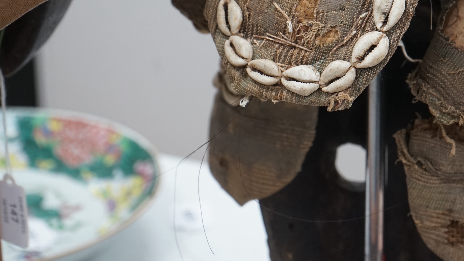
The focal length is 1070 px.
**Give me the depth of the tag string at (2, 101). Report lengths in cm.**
I'd estimate 57.7 cm.

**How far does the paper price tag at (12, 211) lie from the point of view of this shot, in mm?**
563 mm.

